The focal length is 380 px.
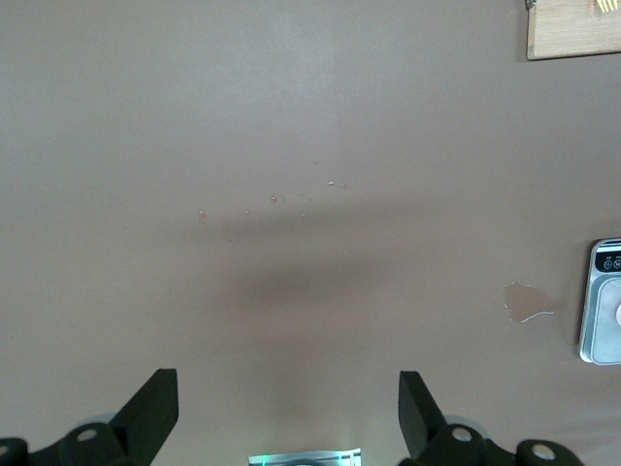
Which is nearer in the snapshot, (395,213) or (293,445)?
(395,213)

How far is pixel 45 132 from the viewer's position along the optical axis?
19.46 inches

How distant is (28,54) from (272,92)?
30.7cm

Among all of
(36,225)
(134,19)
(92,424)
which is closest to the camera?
(92,424)

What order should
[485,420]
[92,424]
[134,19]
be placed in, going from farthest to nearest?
[485,420], [134,19], [92,424]

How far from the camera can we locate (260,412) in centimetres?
61.9

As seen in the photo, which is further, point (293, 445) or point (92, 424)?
point (293, 445)

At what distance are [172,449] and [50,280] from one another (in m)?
0.342

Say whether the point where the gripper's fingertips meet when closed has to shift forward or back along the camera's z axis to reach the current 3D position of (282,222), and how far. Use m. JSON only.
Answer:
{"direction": "forward", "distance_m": 0.372}

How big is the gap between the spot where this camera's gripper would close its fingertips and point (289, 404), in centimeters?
50.0

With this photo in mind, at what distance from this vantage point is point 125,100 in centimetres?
48.7

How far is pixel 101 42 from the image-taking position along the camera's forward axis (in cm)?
46.8

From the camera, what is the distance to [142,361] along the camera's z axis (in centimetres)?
58.8

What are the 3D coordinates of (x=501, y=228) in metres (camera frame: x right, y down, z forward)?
(0.275, -0.013, 0.548)

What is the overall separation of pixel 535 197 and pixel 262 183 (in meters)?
0.390

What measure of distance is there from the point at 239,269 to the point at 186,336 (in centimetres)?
13.9

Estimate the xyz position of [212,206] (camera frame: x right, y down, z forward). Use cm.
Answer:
(-14.2, -4.3, 52.7)

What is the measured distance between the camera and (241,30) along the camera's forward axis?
1.540ft

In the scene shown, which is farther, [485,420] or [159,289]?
[485,420]

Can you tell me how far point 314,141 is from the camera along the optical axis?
0.508m

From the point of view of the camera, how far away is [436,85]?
0.494 metres

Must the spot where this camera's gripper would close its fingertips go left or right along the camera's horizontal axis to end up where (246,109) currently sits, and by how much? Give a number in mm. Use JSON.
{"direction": "left", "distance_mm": 77}

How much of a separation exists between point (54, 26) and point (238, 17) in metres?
0.227

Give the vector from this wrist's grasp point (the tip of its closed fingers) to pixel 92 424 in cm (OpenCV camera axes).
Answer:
(-5.4, -0.8, -5.6)

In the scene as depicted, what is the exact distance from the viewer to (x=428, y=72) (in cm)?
48.9

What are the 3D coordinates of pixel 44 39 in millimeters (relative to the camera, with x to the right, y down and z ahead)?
(-336, -247, 465)

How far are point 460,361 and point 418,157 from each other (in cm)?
33.6
